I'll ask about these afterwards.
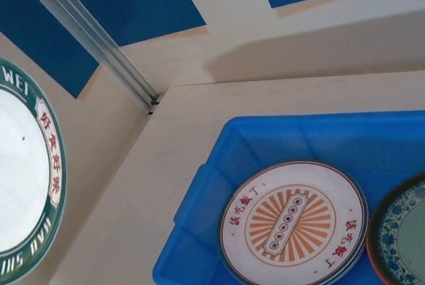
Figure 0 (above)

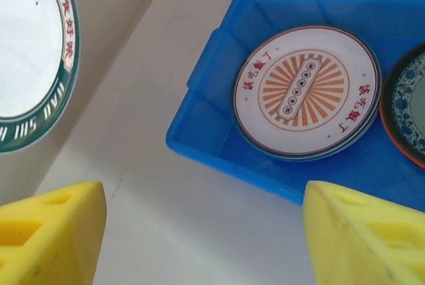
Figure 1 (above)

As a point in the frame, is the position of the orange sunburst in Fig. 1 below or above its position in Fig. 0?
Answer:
above
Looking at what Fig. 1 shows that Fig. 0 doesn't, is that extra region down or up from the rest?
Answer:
down
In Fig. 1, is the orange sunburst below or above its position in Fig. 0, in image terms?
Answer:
above
